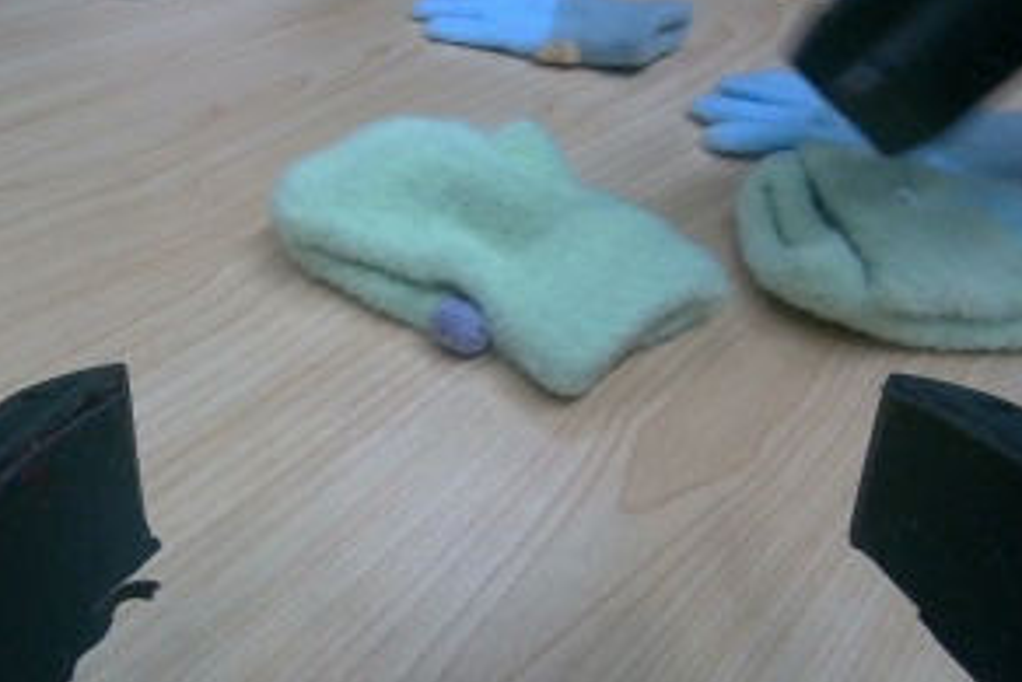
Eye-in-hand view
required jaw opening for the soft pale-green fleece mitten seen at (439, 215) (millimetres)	106
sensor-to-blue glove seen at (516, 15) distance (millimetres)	349
